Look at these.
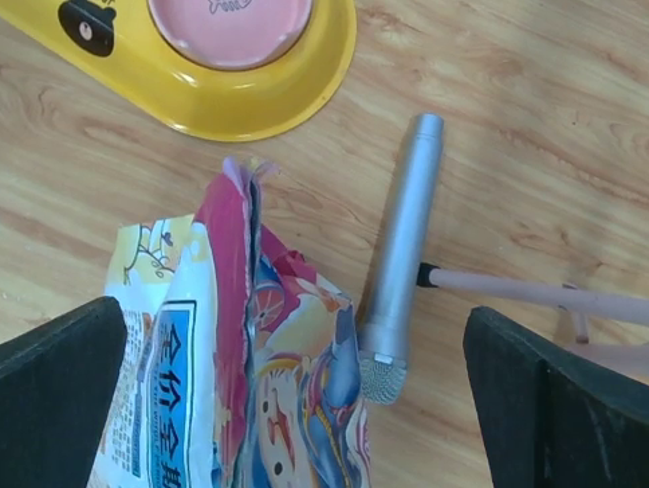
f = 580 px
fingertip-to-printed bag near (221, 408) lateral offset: Left 1in.
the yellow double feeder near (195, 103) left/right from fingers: Left 4in.
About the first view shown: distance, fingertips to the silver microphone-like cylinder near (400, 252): 12in.
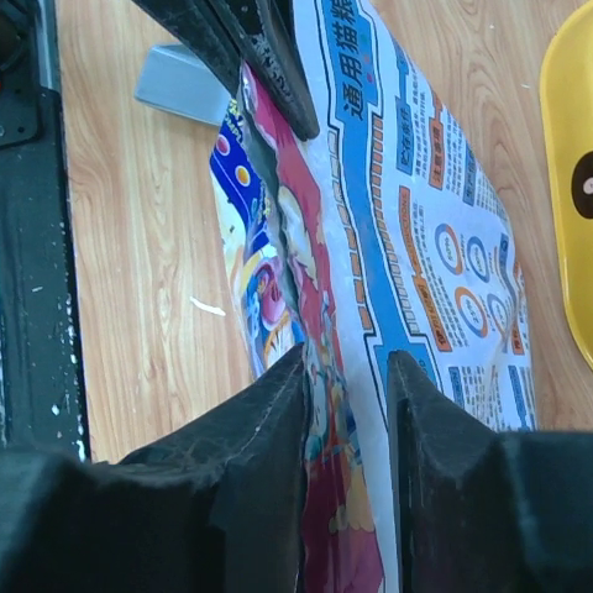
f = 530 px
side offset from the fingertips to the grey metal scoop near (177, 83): Left 6in.
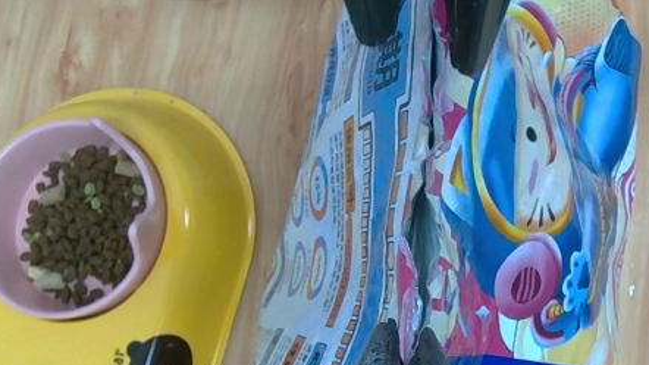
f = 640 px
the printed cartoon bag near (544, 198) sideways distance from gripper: Right 2in.
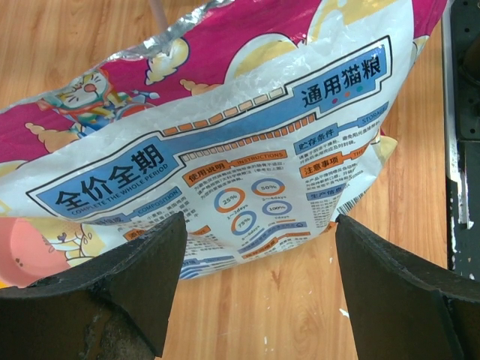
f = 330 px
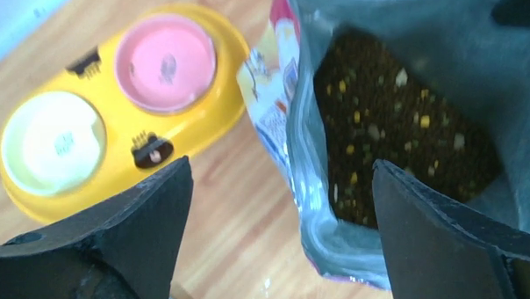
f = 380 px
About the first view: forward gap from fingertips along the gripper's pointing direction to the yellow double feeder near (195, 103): 11in.
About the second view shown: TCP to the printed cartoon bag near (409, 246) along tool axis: 2in.
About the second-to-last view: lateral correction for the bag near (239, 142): Left.
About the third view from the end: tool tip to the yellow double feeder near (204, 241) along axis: 7in.
